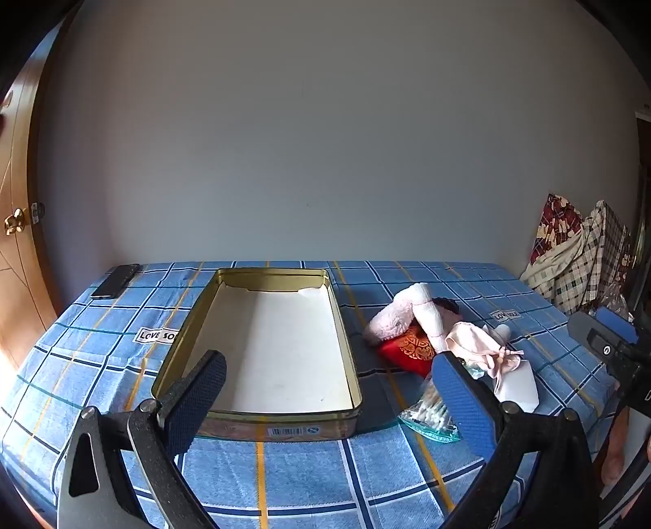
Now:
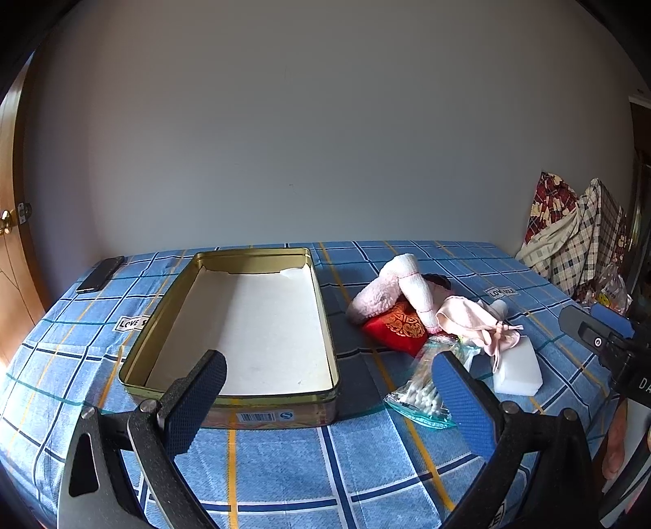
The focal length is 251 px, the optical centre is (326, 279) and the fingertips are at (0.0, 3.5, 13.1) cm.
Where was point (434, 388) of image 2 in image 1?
[442, 405]
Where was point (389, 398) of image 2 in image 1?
[403, 415]
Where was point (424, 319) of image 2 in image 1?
[434, 343]
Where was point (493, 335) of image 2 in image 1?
[496, 359]
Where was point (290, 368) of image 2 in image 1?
[312, 386]
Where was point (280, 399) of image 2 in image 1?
[308, 417]
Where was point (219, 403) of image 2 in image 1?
[250, 419]
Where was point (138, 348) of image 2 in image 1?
[167, 363]
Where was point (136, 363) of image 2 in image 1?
[165, 378]
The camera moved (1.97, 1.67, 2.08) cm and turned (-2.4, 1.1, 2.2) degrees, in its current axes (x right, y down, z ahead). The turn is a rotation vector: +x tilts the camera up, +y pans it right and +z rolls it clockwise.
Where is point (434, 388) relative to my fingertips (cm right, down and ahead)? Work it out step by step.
Match in image 1: (442, 405)
Lens distortion: too large to triangulate
Depth by eye ≈ 17.9 cm
Right of the camera ≈ 9.0 cm
Down from the camera ≈ 9.0 cm
Offset = (right, down, depth) − fingertips = (9.0, 9.0, 17.9) − (0.0, 3.5, 13.1) = (9.0, 5.5, 4.8) cm
Between the fingers? no
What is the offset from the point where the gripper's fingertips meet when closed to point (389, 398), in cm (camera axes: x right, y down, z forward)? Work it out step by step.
Match in image 1: (403, 415)
Lens distortion: too large to triangulate
Depth by eye ≈ 18.2 cm
Right of the camera ≈ 5.1 cm
Down from the camera ≈ 9.6 cm
Offset = (right, down, depth) − fingertips = (5.1, 9.6, 18.2) − (0.0, 3.5, 13.1) = (5.1, 6.1, 5.1) cm
Between the fingers? no
